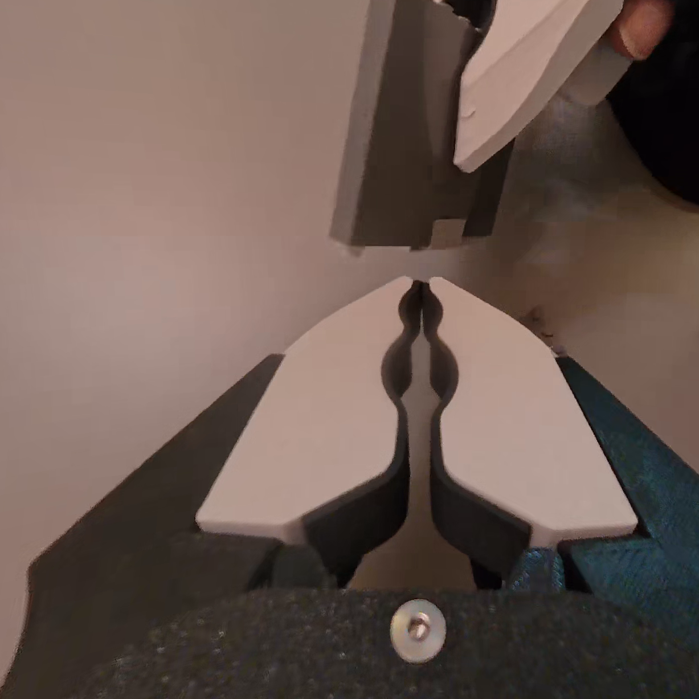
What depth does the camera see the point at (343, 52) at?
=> ~230 millimeters.
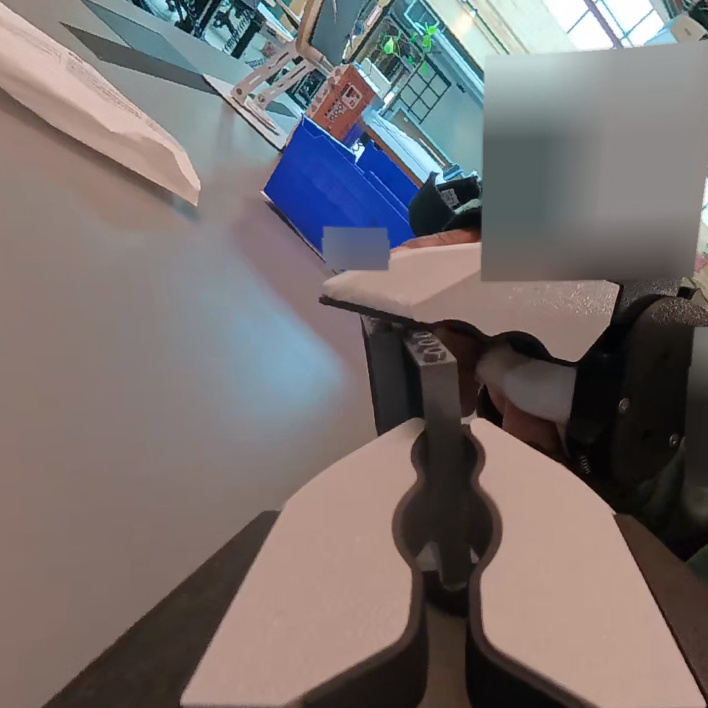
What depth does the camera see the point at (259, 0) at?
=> ~4750 millimeters.
